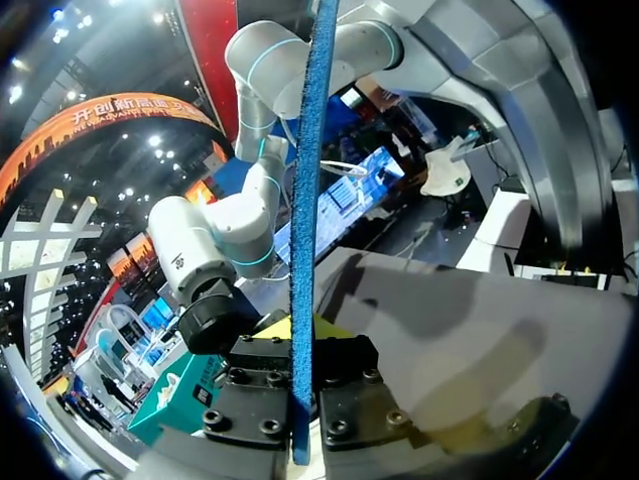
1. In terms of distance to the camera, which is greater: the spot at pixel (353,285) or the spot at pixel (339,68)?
spot at pixel (353,285)
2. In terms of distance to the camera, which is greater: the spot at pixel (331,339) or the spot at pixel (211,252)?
spot at pixel (211,252)
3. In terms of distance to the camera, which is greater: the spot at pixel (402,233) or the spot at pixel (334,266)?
spot at pixel (402,233)
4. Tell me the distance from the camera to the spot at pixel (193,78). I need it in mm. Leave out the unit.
3304
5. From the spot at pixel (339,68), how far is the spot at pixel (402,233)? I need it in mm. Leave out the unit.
2431
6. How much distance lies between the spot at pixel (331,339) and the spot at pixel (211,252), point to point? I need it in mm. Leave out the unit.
217
